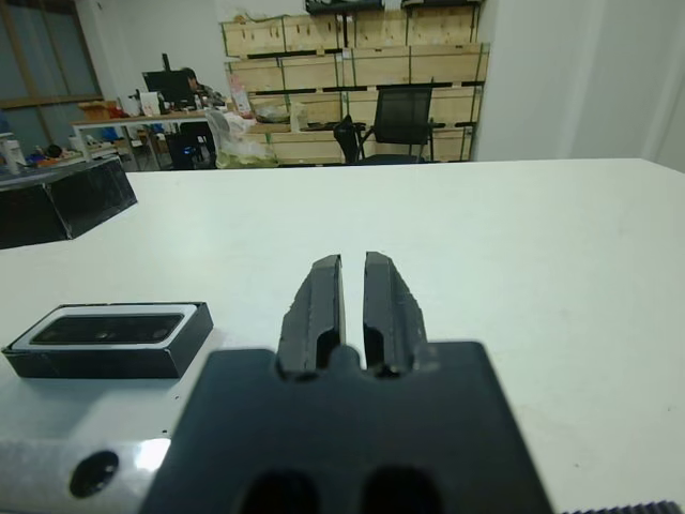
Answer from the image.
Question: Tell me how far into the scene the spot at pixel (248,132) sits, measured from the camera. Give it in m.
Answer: 2.6

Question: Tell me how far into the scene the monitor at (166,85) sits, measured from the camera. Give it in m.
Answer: 3.8

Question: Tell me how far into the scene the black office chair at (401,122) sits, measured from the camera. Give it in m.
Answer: 2.3

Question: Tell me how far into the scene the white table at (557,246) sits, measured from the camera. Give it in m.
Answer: 0.3

